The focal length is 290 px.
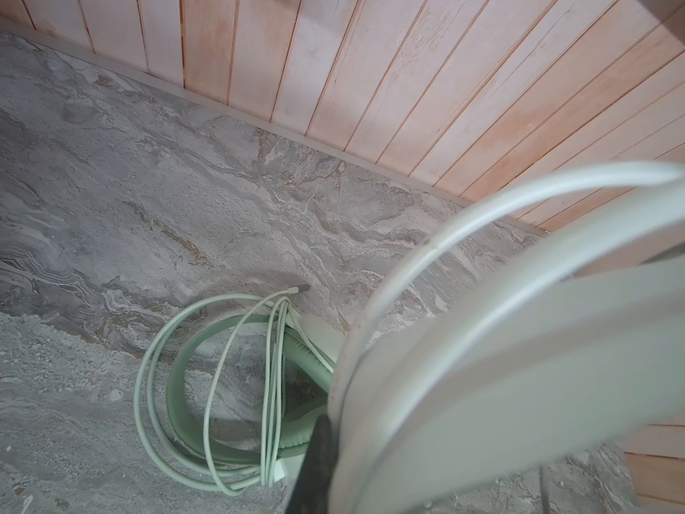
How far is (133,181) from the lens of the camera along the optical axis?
1.169 feet

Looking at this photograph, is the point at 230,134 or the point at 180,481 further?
the point at 230,134

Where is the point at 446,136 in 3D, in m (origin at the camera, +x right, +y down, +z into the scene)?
(0.187, -0.203, 0.529)

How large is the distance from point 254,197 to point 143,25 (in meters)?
0.25

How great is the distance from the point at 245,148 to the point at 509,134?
45.5 cm

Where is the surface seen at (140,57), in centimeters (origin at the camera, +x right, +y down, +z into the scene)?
(-29.6, -27.3, 42.4)

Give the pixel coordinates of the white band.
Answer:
(513, 356)

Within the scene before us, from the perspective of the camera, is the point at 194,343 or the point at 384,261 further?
the point at 384,261

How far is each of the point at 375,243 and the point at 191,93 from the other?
362mm

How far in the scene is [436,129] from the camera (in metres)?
0.52

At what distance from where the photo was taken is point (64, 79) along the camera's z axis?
368 millimetres

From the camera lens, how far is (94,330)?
287 mm

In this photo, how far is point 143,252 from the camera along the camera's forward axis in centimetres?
33.1

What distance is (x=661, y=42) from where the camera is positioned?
0.40 m

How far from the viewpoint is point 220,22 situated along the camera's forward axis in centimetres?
38.7

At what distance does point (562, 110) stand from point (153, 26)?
0.63m

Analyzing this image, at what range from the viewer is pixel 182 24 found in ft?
1.27
